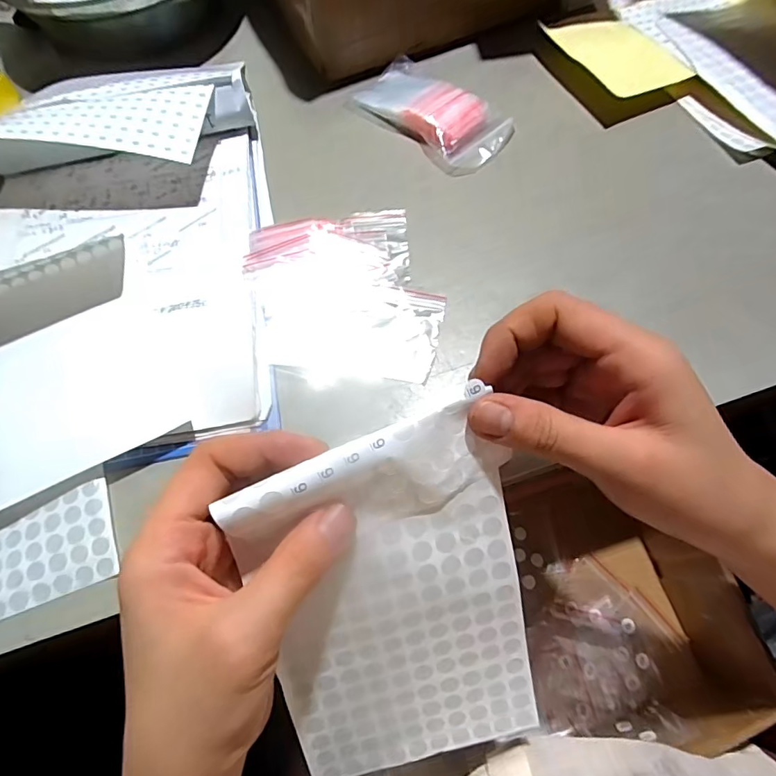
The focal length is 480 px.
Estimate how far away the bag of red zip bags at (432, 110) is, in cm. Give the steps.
Endpoints: (381, 74), (494, 158)
Physical size ≈ 12.1 cm
Size in the image = √((494 − 381)² + (158 − 74)²) = 141 px
Distance from the camera = focal length × physical size / size in the image = 480 × 12.1 / 141 = 41.2 cm
